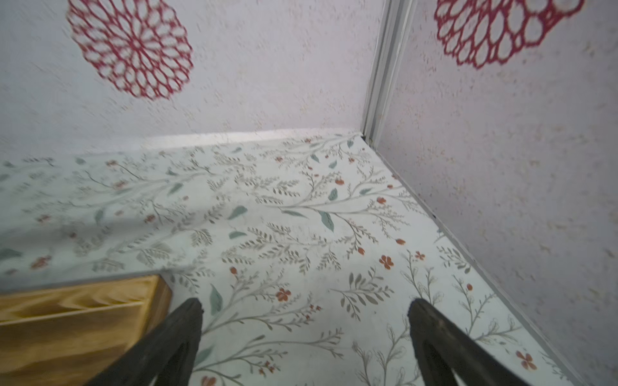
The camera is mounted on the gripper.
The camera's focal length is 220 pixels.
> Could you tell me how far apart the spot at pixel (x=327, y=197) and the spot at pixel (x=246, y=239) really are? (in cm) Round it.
14cm
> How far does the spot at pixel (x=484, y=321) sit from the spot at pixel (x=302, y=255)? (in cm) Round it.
19cm
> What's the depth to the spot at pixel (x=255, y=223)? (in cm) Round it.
29cm
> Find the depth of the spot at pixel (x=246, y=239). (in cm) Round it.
27cm
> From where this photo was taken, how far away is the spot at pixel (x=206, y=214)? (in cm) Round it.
30cm
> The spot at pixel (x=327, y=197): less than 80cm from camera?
yes
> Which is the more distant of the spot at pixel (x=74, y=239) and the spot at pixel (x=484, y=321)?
the spot at pixel (x=74, y=239)
